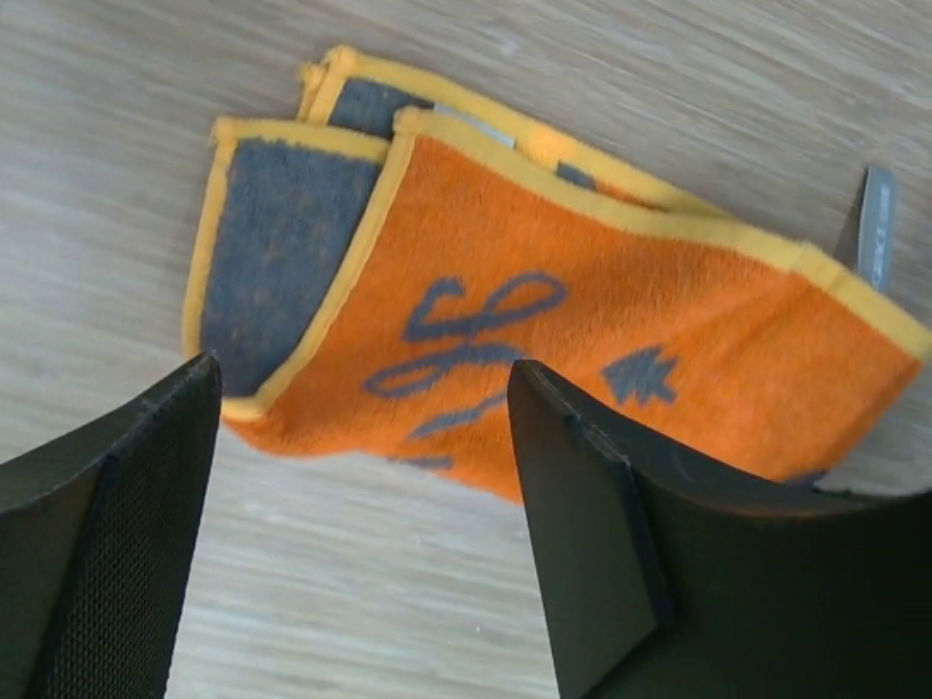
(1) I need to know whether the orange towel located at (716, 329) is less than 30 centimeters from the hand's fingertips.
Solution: Yes.
